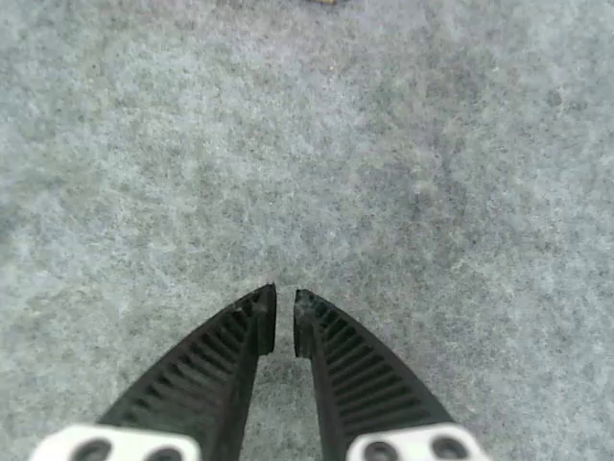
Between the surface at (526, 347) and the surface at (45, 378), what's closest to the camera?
surface at (45, 378)
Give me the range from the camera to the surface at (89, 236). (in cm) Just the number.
13.3
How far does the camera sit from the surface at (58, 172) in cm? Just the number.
13.3
